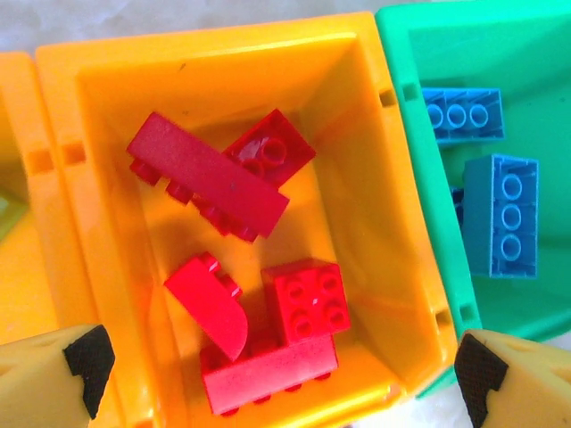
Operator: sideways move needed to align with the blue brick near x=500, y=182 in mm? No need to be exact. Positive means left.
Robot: -116
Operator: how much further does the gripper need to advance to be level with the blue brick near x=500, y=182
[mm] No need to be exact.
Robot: 105
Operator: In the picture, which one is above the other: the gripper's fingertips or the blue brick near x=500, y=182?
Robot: the blue brick near x=500, y=182
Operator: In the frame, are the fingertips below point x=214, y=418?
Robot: no
